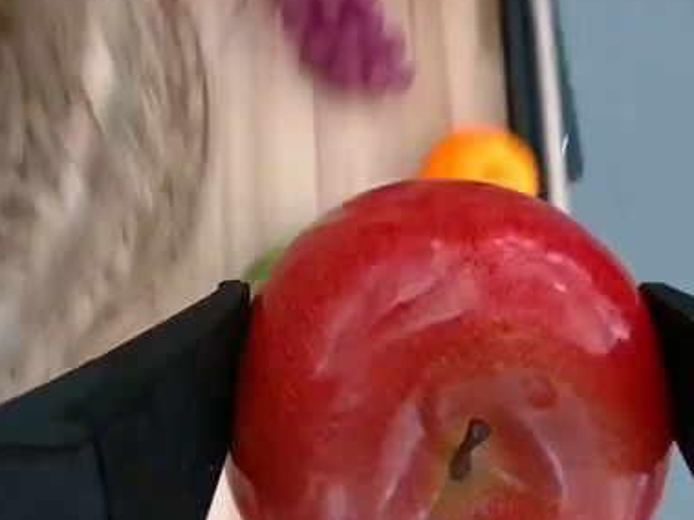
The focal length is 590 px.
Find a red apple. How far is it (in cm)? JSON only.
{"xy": [456, 401], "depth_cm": 8.2}
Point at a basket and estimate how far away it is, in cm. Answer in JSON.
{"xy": [11, 169], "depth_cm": 31.3}
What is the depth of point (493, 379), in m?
0.082
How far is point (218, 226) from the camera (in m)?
0.353
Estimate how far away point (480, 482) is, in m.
0.084
